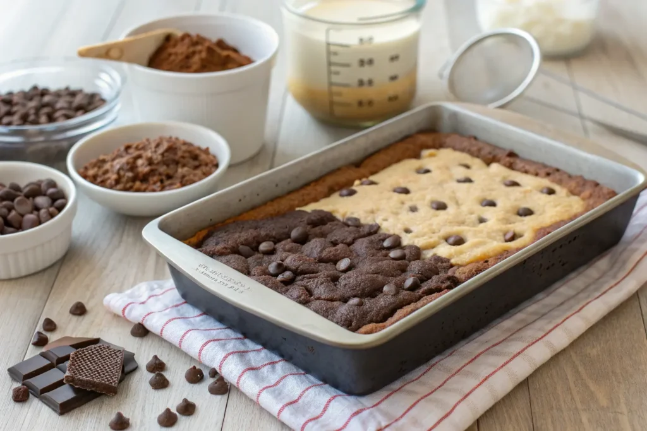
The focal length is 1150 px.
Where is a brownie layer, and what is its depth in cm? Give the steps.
Pixel: (348, 178)
Opposite edges: (186, 242), (607, 187)
Span in pixels = √((607 - 186)² + (242 - 187)²) = 425 px
Real span ≈ 29.3 cm
Distance = focal length × real span / span in pixels = 1150 × 29.3 / 425 = 79.3 cm
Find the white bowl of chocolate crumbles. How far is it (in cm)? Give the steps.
Pixel: (149, 166)
Opposite edges: (70, 171), (229, 160)
Span in pixels = √((229 - 70)² + (171 - 160)²) = 159 px
Real span ≈ 11.7 cm
Distance = focal length × real span / span in pixels = 1150 × 11.7 / 159 = 84.6 cm
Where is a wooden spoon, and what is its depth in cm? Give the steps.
Pixel: (129, 47)
Opposite edges: (79, 55), (181, 33)
Span in pixels = √((181 - 79)² + (55 - 33)²) = 104 px
Real span ≈ 8.2 cm
Distance = focal length × real span / span in pixels = 1150 × 8.2 / 104 = 90.7 cm
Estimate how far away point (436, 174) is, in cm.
83.4
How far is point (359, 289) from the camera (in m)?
0.71
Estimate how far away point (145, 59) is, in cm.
91.4
